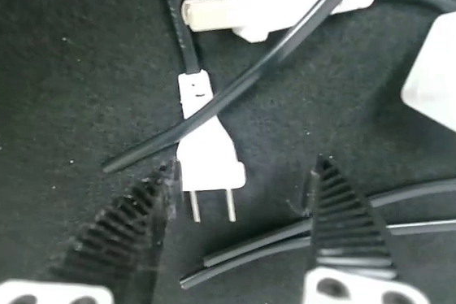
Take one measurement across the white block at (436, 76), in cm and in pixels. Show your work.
Actual span ≈ 3.1 cm
Opposite edges: (436, 18), (436, 122)
Span in pixels = 122 − 18 = 104 px
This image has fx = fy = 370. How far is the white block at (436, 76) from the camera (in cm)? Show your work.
Depth = focal length × actual span / span in pixels = 370 × 3.1 / 104 = 11.0 cm
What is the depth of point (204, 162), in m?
0.124
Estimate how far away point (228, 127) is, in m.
0.122
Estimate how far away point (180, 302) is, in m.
0.154
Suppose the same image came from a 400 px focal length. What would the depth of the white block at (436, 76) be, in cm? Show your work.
Depth = focal length × actual span / span in pixels = 400 × 3.1 / 104 = 11.9 cm
